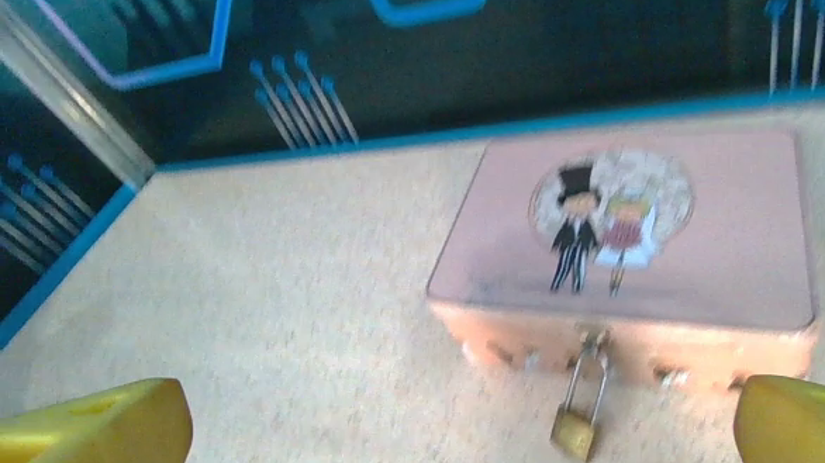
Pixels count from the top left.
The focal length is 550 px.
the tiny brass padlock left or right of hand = Right.
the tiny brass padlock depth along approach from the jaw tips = 185 millimeters.
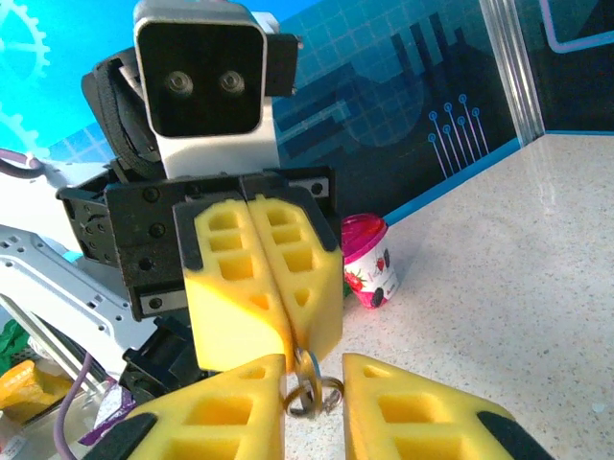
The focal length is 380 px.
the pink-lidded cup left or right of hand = Right.
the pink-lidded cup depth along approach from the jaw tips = 350 millimeters.
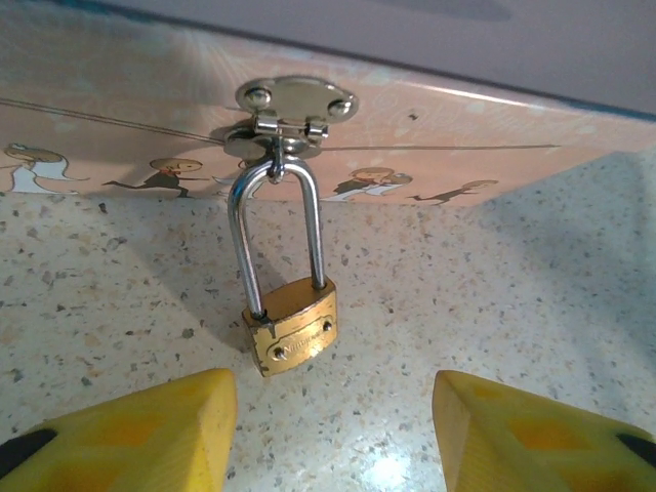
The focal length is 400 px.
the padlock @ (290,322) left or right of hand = Left.
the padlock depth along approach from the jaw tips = 28 millimeters.
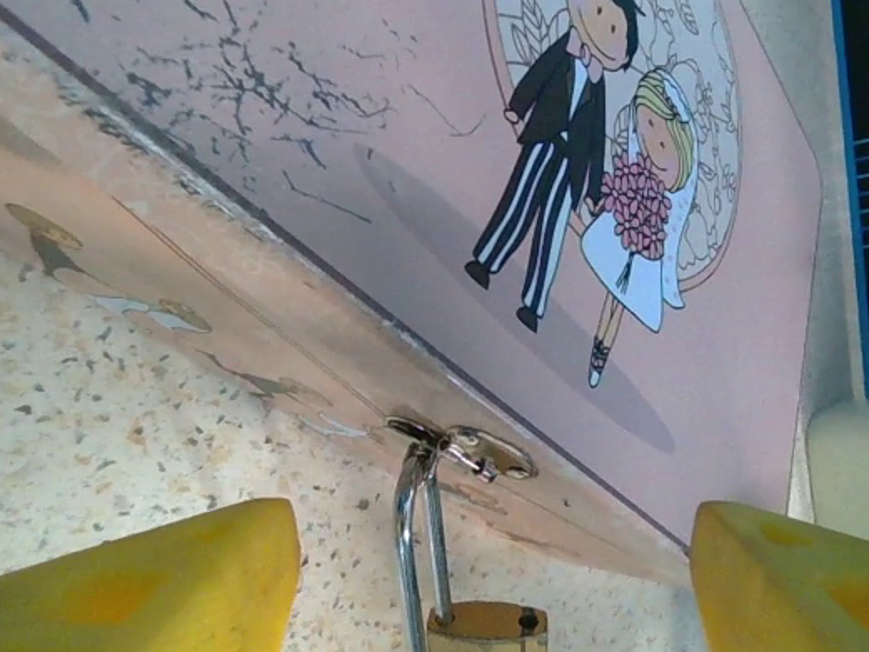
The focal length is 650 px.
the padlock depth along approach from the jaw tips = 31 millimeters.
